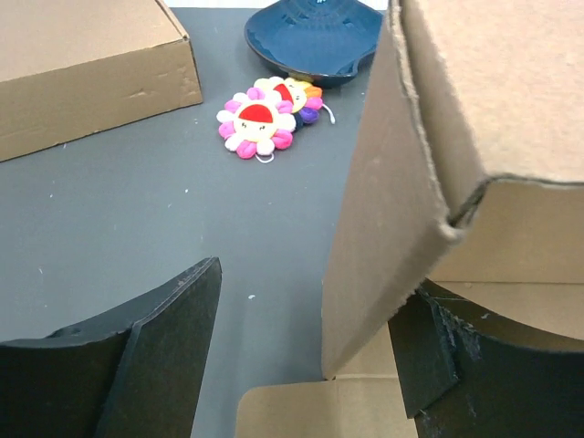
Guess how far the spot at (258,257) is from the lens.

That's 24.8 centimetres.

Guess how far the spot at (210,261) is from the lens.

That's 14.2 centimetres.

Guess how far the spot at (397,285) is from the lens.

That's 8.2 centimetres.

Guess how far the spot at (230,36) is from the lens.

That's 43.0 centimetres.

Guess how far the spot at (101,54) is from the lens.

That's 28.6 centimetres.

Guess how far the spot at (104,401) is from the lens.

That's 6.5 centimetres.

